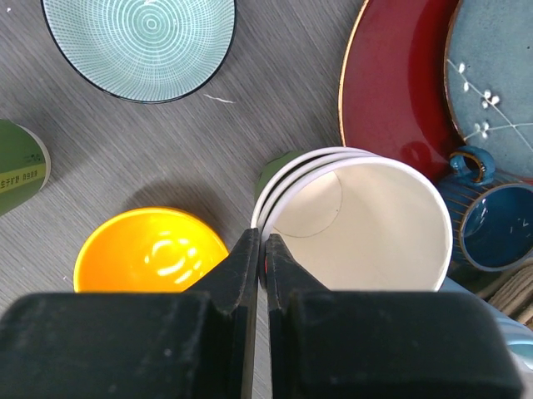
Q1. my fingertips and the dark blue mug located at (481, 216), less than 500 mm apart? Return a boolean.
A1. True

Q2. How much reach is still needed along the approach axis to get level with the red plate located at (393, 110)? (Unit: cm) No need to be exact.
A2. Still 16 cm.

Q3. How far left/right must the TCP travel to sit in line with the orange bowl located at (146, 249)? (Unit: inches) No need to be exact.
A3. Approximately 4 in to the left.

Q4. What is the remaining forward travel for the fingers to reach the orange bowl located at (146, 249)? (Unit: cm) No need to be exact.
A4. Estimated 5 cm.

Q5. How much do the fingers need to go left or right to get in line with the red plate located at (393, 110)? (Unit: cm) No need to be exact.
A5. From here, 11 cm to the right.

